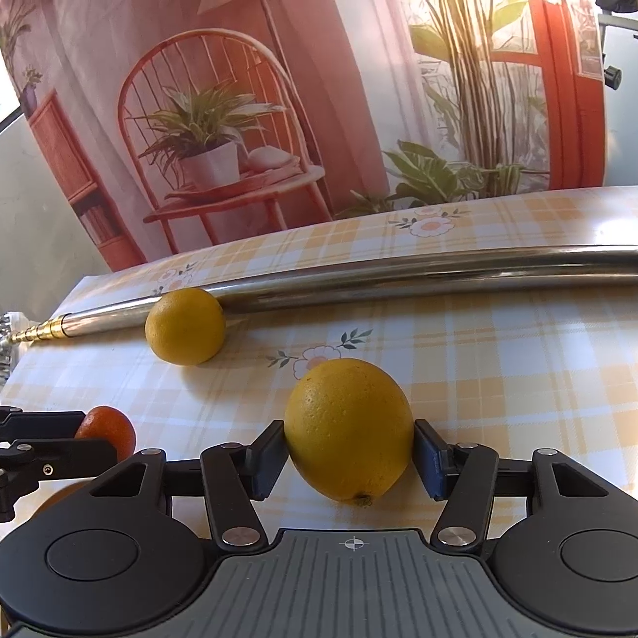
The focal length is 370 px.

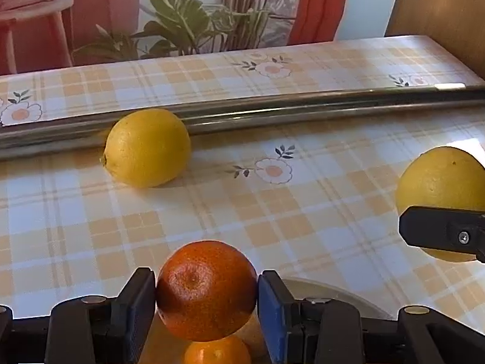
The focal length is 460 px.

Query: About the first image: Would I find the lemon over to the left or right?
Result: left
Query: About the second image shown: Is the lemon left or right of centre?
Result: left
